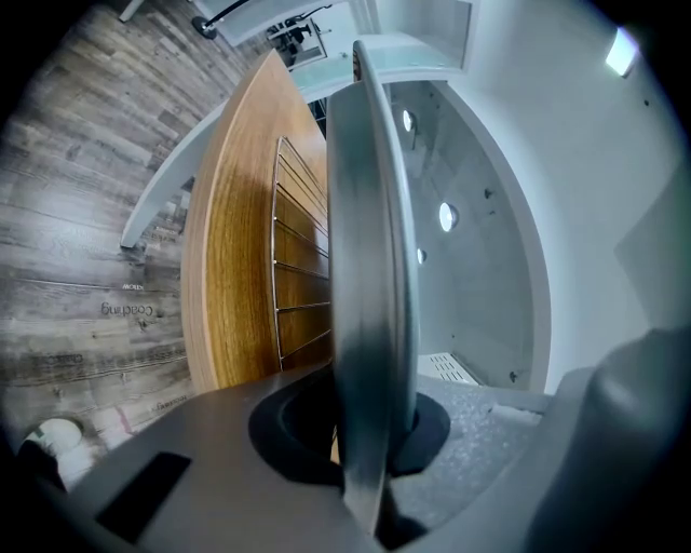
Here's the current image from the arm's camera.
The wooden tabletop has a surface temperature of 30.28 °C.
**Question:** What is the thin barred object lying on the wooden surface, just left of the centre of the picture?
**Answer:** A wire rack

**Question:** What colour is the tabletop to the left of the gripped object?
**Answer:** Orange-brown

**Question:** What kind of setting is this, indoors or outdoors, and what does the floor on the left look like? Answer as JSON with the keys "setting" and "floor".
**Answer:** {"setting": "indoors", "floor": "grey wood-look planks"}

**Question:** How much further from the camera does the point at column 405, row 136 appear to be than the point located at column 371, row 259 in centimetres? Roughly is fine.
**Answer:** roughly 342 cm

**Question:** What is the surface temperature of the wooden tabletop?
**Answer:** 30.28 °C

